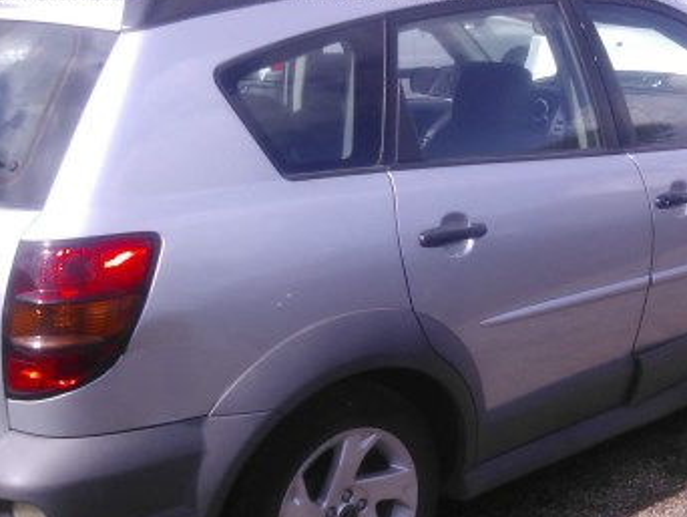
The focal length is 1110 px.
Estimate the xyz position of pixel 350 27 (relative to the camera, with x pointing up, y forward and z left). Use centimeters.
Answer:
(59, 292, -2)

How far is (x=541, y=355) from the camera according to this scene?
3208 mm

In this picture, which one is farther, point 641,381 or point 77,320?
point 641,381

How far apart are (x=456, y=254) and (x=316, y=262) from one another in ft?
1.52

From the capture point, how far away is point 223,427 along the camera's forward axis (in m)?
2.50

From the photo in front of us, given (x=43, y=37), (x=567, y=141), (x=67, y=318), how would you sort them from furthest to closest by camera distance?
(x=567, y=141) > (x=43, y=37) > (x=67, y=318)

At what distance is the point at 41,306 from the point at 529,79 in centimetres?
175

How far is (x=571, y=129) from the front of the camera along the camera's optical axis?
133 inches

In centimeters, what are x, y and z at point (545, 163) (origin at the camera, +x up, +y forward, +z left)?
(27, 322, -58)

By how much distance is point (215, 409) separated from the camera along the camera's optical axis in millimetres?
2490

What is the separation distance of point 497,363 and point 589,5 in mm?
1250

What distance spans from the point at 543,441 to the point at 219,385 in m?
1.28

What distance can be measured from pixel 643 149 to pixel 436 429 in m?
1.16

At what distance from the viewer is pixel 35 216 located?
2.40 m

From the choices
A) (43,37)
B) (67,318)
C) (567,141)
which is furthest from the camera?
(567,141)

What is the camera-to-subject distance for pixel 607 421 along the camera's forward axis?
355 cm

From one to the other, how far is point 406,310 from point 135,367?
738 mm

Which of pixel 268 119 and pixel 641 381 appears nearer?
pixel 268 119

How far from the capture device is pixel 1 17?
2982mm

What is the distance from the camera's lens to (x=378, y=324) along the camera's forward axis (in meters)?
2.72

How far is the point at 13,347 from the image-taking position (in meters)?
2.36

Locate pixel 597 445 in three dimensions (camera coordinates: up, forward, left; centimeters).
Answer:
(-65, 379, -88)

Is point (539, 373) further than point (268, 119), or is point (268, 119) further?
point (539, 373)
